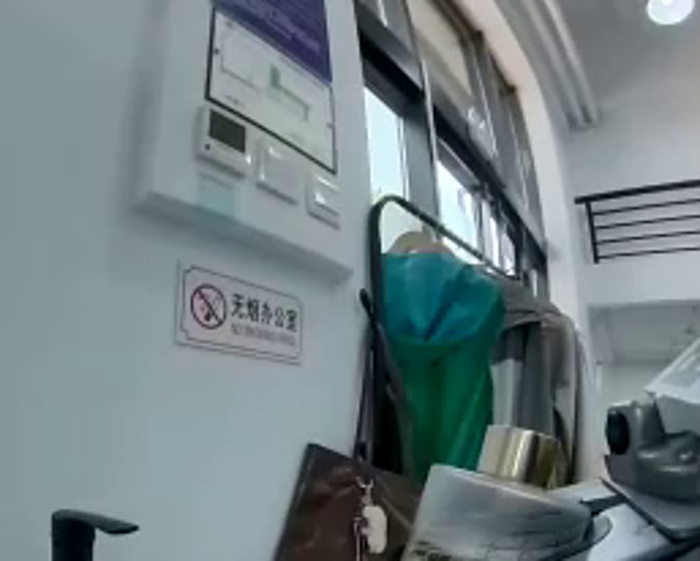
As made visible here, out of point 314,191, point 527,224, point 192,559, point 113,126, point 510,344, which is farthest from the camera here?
point 527,224

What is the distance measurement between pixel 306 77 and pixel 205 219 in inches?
15.96

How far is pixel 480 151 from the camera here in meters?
2.687

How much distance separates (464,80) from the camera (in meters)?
3.363

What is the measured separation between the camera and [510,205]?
126.31 inches

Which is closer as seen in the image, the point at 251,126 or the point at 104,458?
the point at 104,458

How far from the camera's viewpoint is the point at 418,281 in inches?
35.78

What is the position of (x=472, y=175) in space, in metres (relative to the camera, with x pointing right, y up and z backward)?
(0.743, 0.636, -2.682)

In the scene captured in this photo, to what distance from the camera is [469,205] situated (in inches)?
106.10

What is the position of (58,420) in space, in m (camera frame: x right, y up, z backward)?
(-0.301, -0.137, -0.339)

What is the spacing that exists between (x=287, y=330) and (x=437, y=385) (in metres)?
0.379

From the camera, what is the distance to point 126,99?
0.507m

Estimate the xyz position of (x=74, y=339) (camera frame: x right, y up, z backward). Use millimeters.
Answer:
(-295, -51, -380)

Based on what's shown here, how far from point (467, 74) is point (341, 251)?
3.361 meters

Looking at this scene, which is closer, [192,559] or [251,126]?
[192,559]

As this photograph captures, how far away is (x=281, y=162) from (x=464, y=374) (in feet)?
1.797

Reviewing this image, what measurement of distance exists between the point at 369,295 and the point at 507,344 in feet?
1.034

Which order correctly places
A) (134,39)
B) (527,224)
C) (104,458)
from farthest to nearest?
(527,224)
(134,39)
(104,458)

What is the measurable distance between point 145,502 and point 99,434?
109mm

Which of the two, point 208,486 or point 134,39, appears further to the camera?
point 134,39

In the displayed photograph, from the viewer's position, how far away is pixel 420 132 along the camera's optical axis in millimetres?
2064

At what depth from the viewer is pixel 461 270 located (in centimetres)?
94.7

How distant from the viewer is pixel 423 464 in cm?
80.7
